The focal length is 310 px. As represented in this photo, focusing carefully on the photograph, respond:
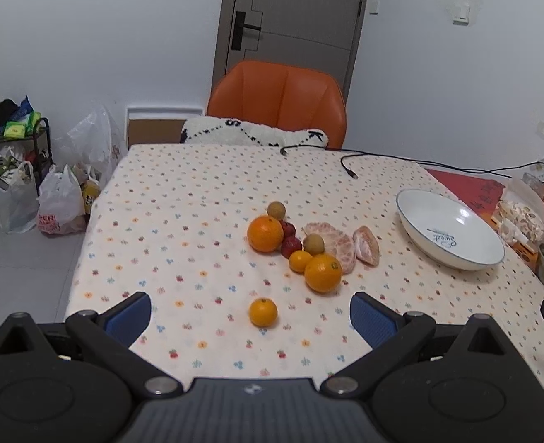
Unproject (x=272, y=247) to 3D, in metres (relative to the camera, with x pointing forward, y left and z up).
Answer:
(0.345, 0.000, -0.028)

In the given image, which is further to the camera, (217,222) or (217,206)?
(217,206)

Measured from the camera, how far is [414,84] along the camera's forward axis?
4.289 ft

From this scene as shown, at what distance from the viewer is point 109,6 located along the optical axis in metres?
1.191

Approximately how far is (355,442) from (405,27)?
5.816 ft

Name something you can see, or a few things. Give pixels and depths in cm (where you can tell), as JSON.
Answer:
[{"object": "empty white plate", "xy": [450, 228], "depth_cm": 47.6}, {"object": "black cable", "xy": [349, 171]}, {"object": "flowered tablecloth", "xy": [181, 210], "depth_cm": 39.5}, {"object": "small mandarin", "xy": [299, 261], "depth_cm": 32.5}, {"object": "rack", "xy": [5, 140], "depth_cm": 118.7}, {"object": "orange chair", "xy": [278, 103], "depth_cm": 104.3}]

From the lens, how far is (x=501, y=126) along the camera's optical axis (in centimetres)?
88.4

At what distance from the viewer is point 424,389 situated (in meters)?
0.054

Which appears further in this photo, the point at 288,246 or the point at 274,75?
the point at 274,75

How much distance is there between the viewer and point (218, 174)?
504 mm

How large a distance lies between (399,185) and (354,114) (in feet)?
4.540

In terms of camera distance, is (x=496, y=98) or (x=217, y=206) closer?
(x=217, y=206)

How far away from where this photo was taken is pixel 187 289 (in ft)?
0.933

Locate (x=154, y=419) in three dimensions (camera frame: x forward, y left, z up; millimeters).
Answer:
(46, 21, -37)

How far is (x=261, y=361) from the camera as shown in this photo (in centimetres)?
23.4

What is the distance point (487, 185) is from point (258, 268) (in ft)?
2.846

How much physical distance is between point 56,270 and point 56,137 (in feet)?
2.852

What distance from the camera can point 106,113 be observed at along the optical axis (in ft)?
4.538
